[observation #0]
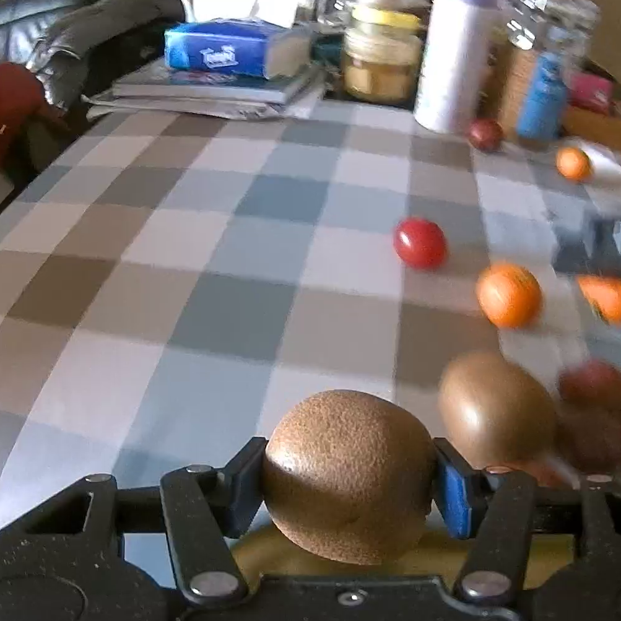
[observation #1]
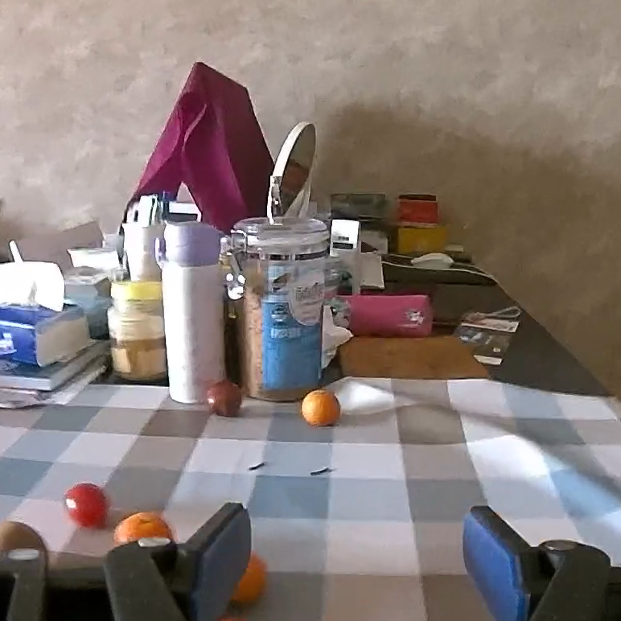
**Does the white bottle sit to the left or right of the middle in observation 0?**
right

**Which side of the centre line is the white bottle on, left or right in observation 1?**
left

